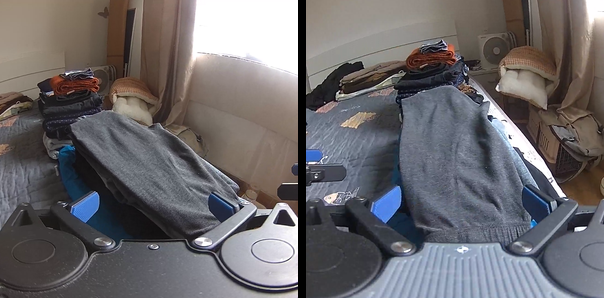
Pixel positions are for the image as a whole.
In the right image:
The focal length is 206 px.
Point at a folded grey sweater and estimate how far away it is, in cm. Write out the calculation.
Pixel: (452, 151)
Edges: (402, 184), (510, 154)
Size in pixels = sqrt((510 - 402)^2 + (184 - 154)^2) = 112 px
Physical size: about 20.1 cm
Depth = focal length * physical size / size in pixels = 206 * 20.1 / 112 = 37.0 cm
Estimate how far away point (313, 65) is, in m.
1.72
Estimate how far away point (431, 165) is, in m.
0.37
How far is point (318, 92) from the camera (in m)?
1.52
